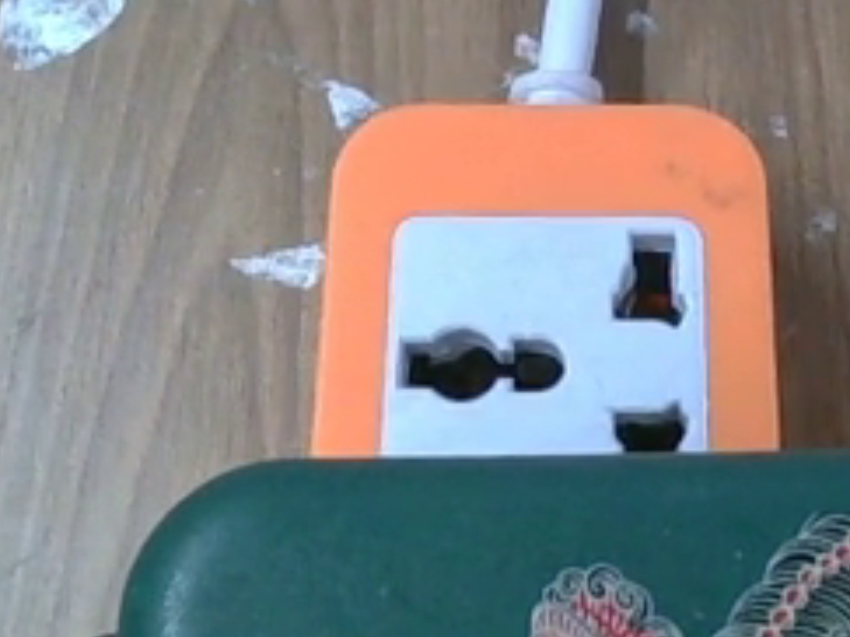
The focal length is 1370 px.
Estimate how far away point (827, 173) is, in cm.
18.6
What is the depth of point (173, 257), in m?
0.183
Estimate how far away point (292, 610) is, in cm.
7.6
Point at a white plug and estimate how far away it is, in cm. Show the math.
Position in the image: (547, 334)
Edge pixels: (390, 336), (708, 336)
Apparent span = 708 - 390 = 318 px
True span ≈ 3.4 cm
Depth = focal length × true span / apparent span = 1370 × 3.4 / 318 = 14.6 cm
